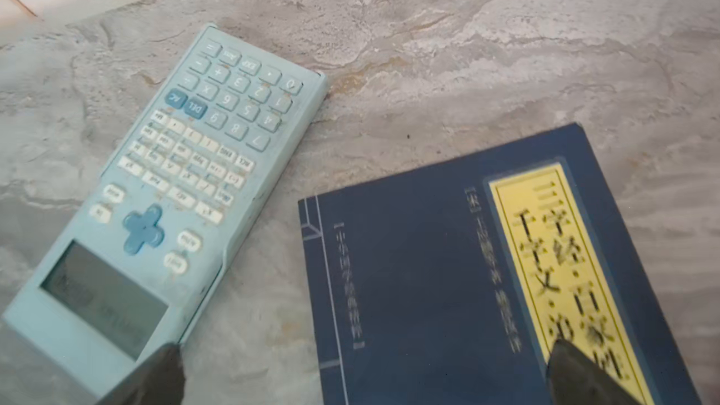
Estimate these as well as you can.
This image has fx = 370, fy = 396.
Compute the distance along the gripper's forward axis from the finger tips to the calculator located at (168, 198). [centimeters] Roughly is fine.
9 cm
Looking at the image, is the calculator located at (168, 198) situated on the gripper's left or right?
left
